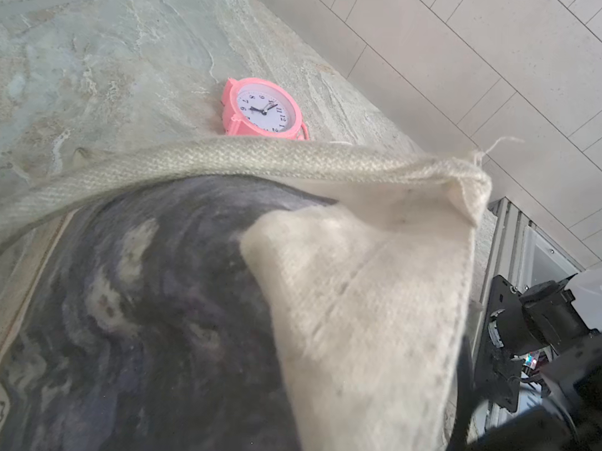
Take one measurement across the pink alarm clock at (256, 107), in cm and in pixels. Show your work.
Actual size ≈ 10.8 cm
Opposite edges: (223, 105), (300, 110)
Size in the image = √((300 - 223)² + (110 - 105)²) = 77 px
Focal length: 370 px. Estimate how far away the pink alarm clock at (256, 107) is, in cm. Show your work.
Depth = focal length · actual size / size in the image = 370 · 10.8 / 77 = 51.9 cm
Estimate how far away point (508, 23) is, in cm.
61.0
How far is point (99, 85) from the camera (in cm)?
44.0
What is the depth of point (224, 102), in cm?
51.4
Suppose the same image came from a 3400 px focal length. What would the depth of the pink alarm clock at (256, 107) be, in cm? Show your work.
Depth = focal length · actual size / size in the image = 3400 · 10.8 / 77 = 476.9 cm
